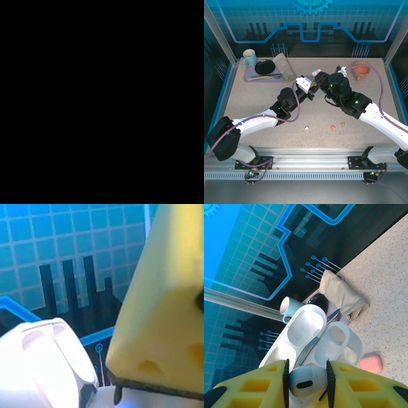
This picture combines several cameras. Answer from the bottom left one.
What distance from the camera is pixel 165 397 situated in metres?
0.062

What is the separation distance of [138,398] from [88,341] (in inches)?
24.17

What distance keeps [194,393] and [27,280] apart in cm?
54.6

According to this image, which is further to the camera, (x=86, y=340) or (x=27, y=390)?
(x=86, y=340)

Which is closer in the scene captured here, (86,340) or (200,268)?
(200,268)

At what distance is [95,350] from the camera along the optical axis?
2.254 feet

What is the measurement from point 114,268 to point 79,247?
0.084 m

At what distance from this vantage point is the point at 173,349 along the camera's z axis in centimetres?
4.5

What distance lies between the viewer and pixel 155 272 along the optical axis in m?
0.044

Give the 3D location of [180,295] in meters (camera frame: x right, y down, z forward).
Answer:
(0.008, -0.001, 0.037)

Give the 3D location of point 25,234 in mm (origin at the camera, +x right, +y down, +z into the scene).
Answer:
(-115, -107, 574)

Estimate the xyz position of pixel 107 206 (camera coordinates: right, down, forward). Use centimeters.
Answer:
(1.0, -17.3, 66.2)

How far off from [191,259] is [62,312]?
1.969 ft

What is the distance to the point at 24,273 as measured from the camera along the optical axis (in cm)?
57.9

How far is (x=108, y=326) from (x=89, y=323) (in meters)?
0.046

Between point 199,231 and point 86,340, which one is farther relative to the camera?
point 86,340

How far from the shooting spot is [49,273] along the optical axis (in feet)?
1.991

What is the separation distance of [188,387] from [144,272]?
0.71 inches

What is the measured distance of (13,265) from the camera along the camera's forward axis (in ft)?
1.860

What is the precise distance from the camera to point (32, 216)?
578mm

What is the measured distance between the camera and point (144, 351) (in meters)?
0.050
